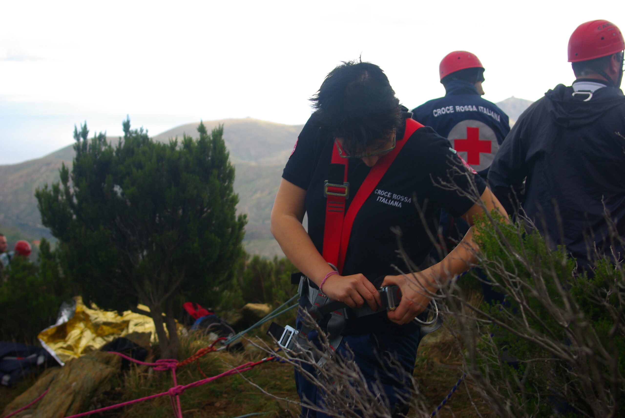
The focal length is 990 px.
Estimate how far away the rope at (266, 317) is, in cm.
470.0
